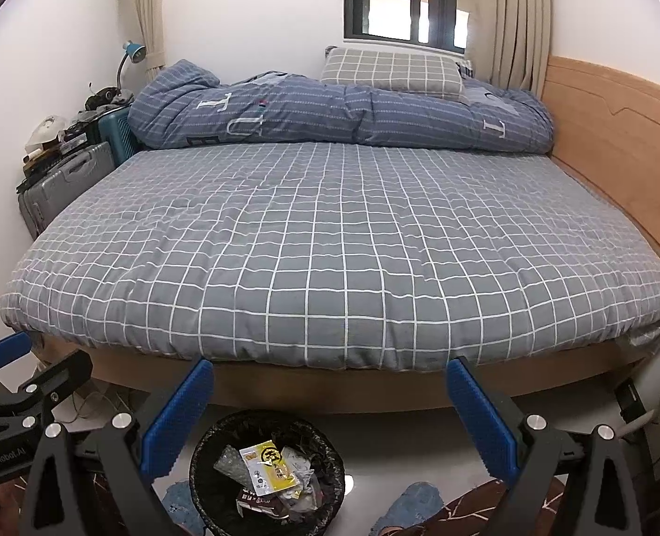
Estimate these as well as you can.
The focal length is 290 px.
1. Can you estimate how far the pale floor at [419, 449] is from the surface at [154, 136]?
151.9 centimeters or so.
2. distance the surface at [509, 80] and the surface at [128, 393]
roughly 221.1 centimeters
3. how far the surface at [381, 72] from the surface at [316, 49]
roughly 41.6 centimeters
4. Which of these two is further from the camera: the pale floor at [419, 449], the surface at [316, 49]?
the surface at [316, 49]
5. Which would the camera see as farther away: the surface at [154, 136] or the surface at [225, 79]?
I think the surface at [225, 79].
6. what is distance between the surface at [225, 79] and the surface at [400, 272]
Estimated: 142.2 centimeters.
